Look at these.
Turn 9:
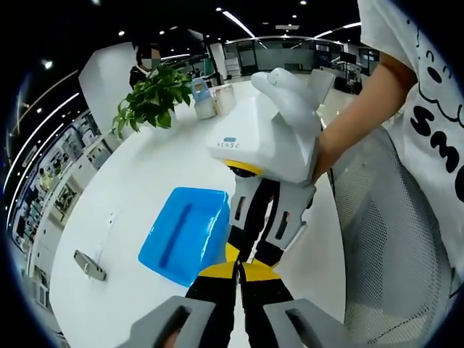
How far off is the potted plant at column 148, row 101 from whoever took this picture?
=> 453 mm
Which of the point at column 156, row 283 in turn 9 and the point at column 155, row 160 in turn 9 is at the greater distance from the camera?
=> the point at column 155, row 160 in turn 9
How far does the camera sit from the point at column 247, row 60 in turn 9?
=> 3953 mm
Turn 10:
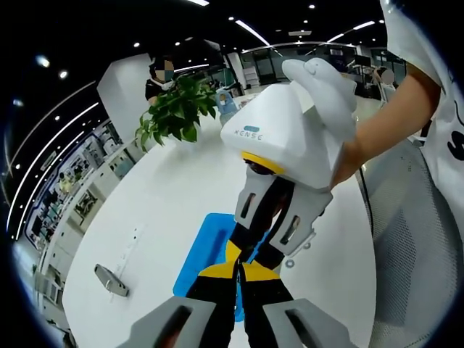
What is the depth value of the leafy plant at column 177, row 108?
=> 472 mm
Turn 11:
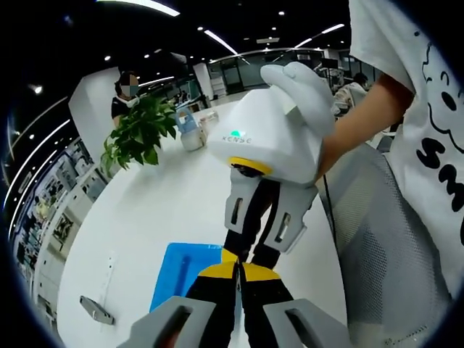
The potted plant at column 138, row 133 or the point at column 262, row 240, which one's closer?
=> the point at column 262, row 240
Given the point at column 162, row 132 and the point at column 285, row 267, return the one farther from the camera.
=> the point at column 162, row 132
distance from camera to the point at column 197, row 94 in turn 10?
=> 521 mm
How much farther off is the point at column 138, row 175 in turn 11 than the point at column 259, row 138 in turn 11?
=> 608 mm
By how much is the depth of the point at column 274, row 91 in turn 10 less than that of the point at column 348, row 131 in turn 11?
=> 61 mm
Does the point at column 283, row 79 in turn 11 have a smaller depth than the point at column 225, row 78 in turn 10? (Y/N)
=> Y
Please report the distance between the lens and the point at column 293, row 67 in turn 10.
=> 65 mm
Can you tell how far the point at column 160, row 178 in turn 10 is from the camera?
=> 591 mm
